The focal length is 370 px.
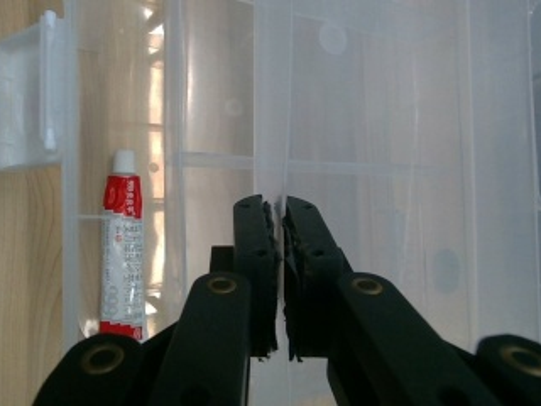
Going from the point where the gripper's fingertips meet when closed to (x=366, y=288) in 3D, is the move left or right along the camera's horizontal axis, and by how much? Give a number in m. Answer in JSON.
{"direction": "right", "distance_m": 0.020}

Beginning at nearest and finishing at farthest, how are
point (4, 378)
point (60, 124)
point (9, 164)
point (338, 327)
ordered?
point (338, 327), point (60, 124), point (9, 164), point (4, 378)

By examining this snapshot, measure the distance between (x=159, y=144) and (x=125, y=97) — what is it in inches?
1.62

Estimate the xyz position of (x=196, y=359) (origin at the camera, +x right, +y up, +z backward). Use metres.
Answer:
(-0.011, -0.023, -0.053)

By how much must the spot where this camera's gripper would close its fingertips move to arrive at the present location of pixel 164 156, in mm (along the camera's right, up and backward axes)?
(-78, 41, -157)

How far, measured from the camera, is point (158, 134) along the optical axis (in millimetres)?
268

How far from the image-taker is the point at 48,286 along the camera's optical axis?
8.89 inches

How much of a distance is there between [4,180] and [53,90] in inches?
4.10

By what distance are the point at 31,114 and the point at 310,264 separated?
16.7cm

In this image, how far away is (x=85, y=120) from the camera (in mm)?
243

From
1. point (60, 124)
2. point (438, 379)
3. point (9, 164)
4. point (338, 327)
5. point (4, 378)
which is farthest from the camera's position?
point (4, 378)

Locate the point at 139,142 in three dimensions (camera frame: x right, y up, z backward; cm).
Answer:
(-9.6, 4.4, -26.1)

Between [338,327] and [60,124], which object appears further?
[60,124]

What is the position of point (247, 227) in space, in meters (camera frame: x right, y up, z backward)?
(-0.006, -0.006, -0.092)

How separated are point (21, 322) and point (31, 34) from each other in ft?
0.56

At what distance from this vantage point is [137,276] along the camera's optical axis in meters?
0.24

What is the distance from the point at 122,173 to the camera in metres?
0.24

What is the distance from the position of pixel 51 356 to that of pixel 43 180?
11.4 cm

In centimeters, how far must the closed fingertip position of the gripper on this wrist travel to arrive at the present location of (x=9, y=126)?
15.2

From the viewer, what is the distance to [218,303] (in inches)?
2.60

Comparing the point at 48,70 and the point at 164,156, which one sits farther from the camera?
the point at 164,156

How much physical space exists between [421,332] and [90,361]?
52 millimetres

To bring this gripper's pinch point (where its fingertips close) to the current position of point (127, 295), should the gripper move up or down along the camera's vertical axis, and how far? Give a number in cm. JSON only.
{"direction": "down", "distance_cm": 5.4}

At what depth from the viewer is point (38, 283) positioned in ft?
0.73

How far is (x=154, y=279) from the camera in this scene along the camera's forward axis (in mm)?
260

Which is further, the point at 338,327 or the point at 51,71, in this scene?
the point at 51,71

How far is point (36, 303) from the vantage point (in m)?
0.22
